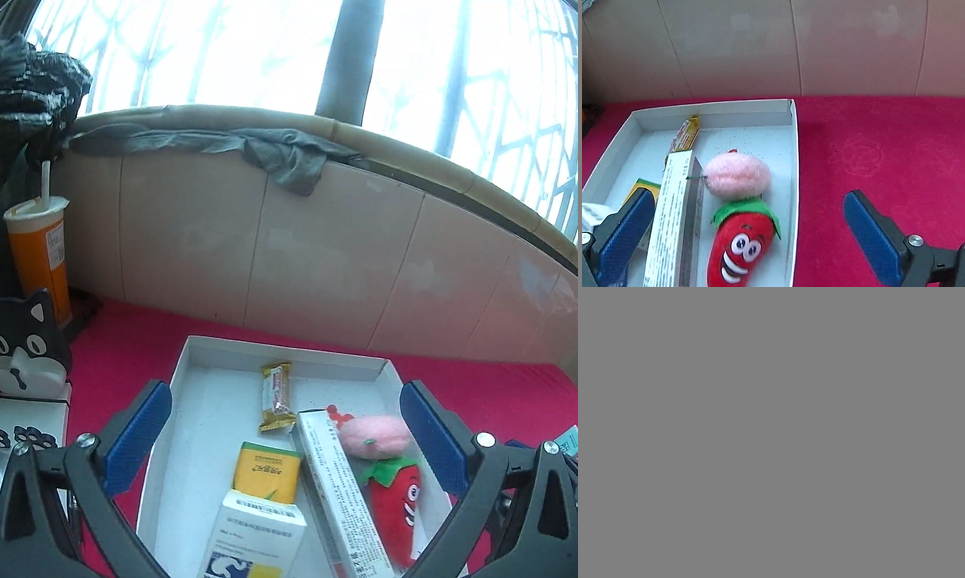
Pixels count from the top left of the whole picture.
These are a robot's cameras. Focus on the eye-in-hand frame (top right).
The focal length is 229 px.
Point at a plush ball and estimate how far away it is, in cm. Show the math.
Location: (738, 175)
Opposite edges: (705, 182), (768, 168)
Size in the image = √((768 − 705)² + (182 − 168)²) = 65 px
Physical size ≈ 5.6 cm
Distance = focal length × physical size / size in the image = 229 × 5.6 / 65 = 19.7 cm
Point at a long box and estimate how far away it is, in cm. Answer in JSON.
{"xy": [674, 236], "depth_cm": 16.6}
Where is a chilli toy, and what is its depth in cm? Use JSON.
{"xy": [738, 258], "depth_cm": 15.2}
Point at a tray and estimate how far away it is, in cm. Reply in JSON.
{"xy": [794, 166], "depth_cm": 21.4}
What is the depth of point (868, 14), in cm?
24.4
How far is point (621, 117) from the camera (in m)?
0.411
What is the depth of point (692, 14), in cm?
30.2
